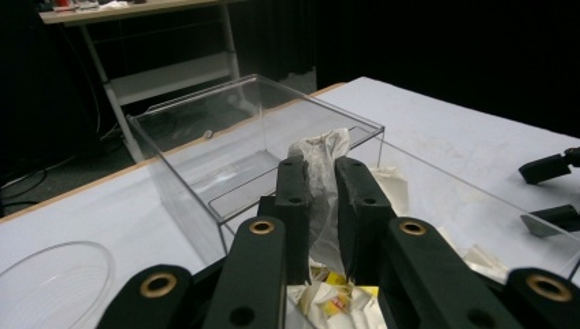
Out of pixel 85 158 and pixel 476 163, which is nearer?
pixel 476 163

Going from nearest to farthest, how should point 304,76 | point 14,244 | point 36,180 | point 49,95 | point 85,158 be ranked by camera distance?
point 14,244
point 49,95
point 36,180
point 85,158
point 304,76

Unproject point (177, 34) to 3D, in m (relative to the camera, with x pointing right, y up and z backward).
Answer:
(-0.679, 0.779, -1.775)

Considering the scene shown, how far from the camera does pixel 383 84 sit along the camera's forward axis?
1.983 feet

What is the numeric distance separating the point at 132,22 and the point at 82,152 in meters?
0.752

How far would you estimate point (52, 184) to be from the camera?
1.425m

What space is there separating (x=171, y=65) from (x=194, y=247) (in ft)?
5.919

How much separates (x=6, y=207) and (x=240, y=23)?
164.2cm

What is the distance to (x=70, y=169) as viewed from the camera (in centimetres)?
151.6

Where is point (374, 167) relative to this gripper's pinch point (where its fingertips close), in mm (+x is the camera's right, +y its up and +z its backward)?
(62, 5, -141)

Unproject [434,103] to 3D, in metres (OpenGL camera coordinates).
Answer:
(0.255, 0.108, -0.523)

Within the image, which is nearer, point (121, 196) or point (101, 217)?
point (101, 217)

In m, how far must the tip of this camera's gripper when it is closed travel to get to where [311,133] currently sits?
0.213

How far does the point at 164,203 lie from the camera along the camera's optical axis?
335mm

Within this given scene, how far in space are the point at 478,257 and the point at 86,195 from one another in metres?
0.413

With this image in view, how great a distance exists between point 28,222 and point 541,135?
0.670 meters

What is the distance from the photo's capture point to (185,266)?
27.7 centimetres

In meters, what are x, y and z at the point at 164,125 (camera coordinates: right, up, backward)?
(-0.131, 0.041, -0.310)

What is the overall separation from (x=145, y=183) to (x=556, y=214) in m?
0.439

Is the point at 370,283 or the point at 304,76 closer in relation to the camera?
the point at 370,283

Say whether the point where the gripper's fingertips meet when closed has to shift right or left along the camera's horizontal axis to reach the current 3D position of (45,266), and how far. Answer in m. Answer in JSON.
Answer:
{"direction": "left", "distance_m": 0.160}

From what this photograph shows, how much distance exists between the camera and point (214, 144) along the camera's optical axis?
14.39 inches

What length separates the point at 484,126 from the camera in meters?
0.449

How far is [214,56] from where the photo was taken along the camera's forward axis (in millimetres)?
1878

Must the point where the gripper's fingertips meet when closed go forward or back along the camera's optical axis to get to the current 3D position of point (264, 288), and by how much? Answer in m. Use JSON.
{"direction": "back", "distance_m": 0.061}

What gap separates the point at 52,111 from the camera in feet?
4.296

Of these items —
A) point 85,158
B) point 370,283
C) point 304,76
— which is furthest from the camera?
point 304,76
